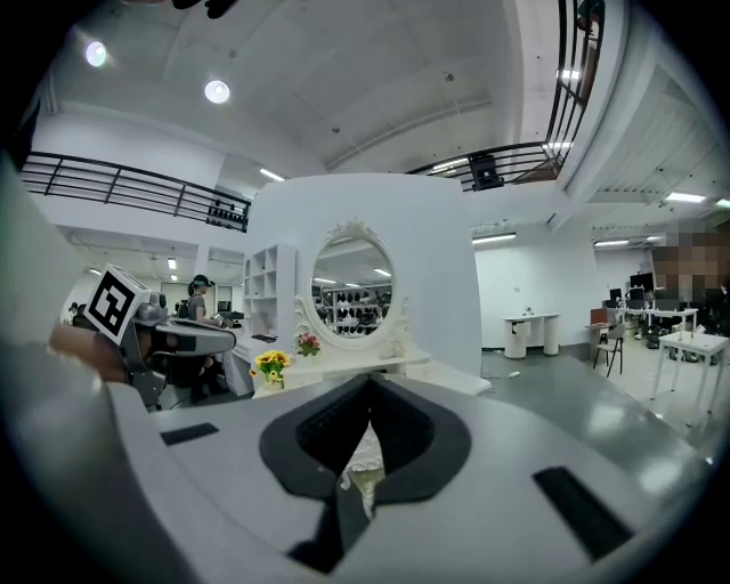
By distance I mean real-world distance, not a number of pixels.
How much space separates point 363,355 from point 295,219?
201.5 centimetres

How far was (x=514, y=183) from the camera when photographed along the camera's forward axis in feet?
6.897

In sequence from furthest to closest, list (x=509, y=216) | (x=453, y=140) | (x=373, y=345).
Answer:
(x=453, y=140), (x=509, y=216), (x=373, y=345)

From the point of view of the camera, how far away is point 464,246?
1.063 m

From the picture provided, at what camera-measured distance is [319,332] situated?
81.8 cm

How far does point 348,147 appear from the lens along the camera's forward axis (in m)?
4.399

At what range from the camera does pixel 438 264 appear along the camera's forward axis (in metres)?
1.148

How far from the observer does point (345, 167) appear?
500.3 centimetres

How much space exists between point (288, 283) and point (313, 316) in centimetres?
130.1

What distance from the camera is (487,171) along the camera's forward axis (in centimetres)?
235.3

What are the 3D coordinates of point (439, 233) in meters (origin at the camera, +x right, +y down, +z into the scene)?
(0.510, -0.405, 1.149)

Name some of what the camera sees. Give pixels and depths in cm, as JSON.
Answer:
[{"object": "table", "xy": [389, 366], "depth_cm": 82.6}]

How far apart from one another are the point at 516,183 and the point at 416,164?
384.1 cm

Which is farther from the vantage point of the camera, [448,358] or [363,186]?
[363,186]

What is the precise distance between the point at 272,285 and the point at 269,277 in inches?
4.81

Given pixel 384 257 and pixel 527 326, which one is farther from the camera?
pixel 527 326

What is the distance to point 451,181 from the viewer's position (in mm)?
1126

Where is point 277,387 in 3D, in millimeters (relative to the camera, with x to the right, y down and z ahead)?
(-388, 418, 631)
